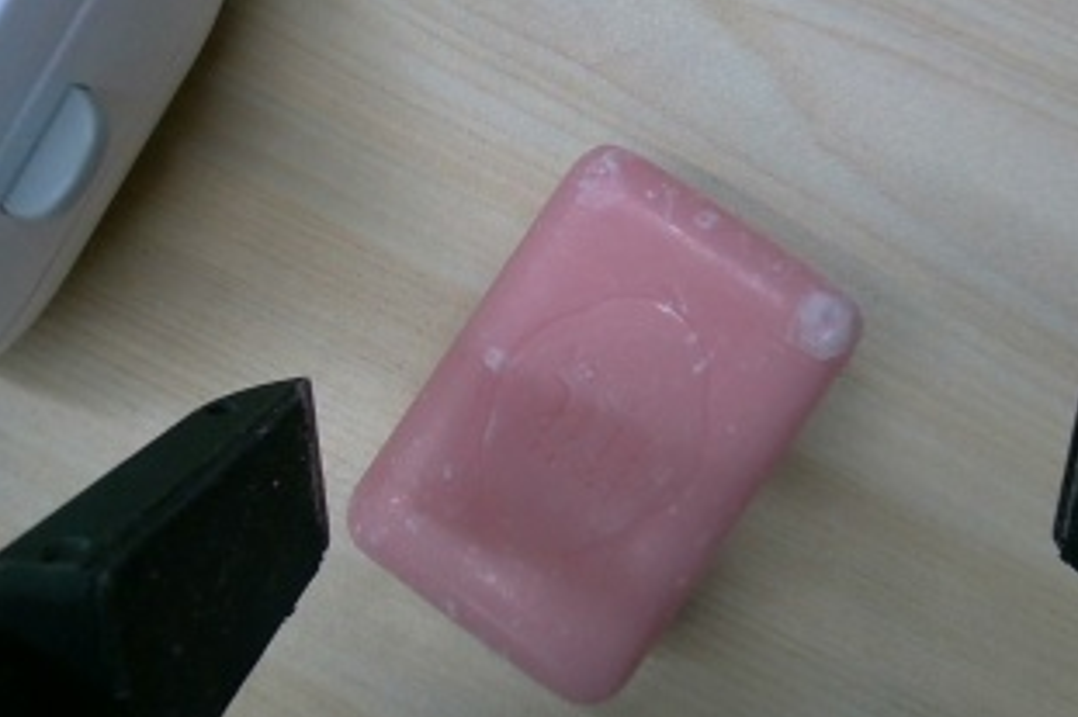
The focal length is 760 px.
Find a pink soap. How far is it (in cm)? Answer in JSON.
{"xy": [649, 355], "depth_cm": 11.5}
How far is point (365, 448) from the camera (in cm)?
15.0
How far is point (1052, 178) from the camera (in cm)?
14.1
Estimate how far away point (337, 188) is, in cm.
15.0
